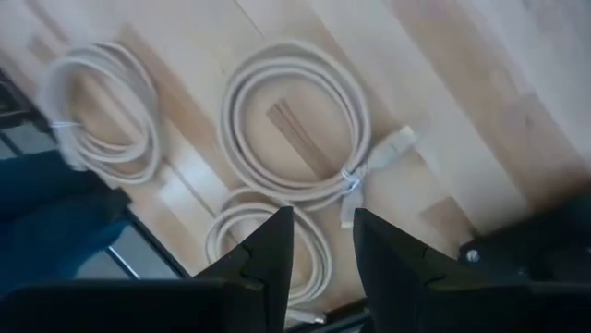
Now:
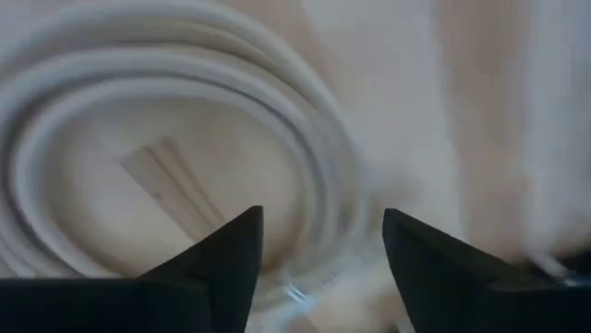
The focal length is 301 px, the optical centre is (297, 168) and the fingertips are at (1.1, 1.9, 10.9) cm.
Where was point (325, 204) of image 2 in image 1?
[363, 132]
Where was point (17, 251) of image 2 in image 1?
[238, 158]
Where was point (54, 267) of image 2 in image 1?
[251, 170]
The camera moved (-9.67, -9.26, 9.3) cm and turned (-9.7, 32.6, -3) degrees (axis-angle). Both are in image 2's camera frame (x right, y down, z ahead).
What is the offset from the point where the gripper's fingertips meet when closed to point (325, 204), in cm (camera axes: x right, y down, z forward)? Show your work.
In image 1: (363, 132)
Lens distortion: small
Corrected for the turn = (363, 132) rotated by (9.7, -32.6, 3) degrees = (188, 74)
Shift in x = 188 - 325 = -137 px
Pixels from centre = 188 - 297 = -109 px
Depth = (focal length * move right - pixels from centre * move ahead) / shift = (301 * (-9.67) - (-109) * 9.3) / (-137) = (-2910.67 - (-1013.7)) / (-137) = -1896.97 / (-137) = 13.8 cm
Right of the camera = (x - centre x) * depth / focal length = (325 - 297) * 13.8 / 301 = 1.3 cm
Down from the camera = (y - centre y) * depth / focal length = (204 - 168) * 13.8 / 301 = 1.7 cm
From the fingertips = (right, down, depth) - fingertips = (1.3, 1.7, 13.8) - (1.1, 1.9, 10.9) = (0.2, -0.2, 2.9) cm
Between the fingers? no
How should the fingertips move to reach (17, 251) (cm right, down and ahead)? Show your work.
In image 1: (238, 158)
Lens distortion: small
Corrected for the turn = (238, 158) rotated by (9.7, -32.6, 3) degrees = (6, 81)
Shift in y = 81 - 251 = -170 px
Pixels from centre = 81 - 168 = -87 px
Depth = (focal length * move down - pixels from centre * move ahead) / shift = (301 * (-9.26) - (-87) * 9.3) / (-170) = (-2787.26 - (-809.1)) / (-170) = -1978.16 / (-170) = 11.6 cm
Right of the camera = (x - centre x) * depth / focal length = (17 - 297) * 11.6 / 301 = -10.8 cm
Down from the camera = (y - centre y) * depth / focal length = (251 - 168) * 11.6 / 301 = 3.2 cm
From the fingertips = (right, down, depth) - fingertips = (-10.8, 3.2, 11.6) - (1.1, 1.9, 10.9) = (-11.9, 1.3, 0.7) cm
Between the fingers? no
